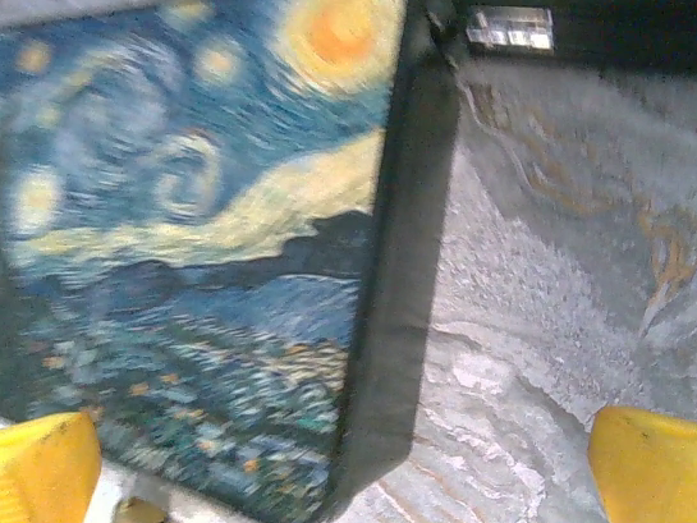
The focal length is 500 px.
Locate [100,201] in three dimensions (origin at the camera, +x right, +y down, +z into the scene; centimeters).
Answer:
(-9.7, -2.4, 19.2)

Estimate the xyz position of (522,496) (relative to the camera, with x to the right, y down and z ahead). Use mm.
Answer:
(67, 91, 196)

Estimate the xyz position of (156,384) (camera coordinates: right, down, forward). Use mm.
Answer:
(-64, 41, 167)

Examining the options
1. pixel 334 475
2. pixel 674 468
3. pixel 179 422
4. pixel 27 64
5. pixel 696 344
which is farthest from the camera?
pixel 27 64

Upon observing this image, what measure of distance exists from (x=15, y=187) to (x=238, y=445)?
0.519 ft

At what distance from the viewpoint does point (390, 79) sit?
5.96 inches

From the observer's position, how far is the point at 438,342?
21.8cm

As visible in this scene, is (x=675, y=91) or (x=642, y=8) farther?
(x=675, y=91)

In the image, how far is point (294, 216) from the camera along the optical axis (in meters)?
0.155

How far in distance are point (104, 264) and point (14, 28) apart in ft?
0.481

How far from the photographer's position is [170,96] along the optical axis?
0.186m

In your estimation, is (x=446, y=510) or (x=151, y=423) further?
(x=446, y=510)

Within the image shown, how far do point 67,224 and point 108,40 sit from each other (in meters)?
0.081

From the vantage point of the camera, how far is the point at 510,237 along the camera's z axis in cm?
21.2

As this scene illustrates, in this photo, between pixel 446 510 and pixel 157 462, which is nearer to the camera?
pixel 157 462

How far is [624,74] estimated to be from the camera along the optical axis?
0.203 metres

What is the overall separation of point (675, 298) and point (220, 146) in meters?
0.175

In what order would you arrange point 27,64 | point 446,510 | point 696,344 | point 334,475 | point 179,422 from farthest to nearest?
point 27,64 > point 446,510 > point 696,344 > point 179,422 > point 334,475

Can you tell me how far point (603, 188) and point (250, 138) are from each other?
140 millimetres

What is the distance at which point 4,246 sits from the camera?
0.696ft

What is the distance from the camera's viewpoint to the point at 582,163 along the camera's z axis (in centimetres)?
20.5

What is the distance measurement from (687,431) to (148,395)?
150 mm

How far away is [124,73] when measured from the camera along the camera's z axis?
198 mm
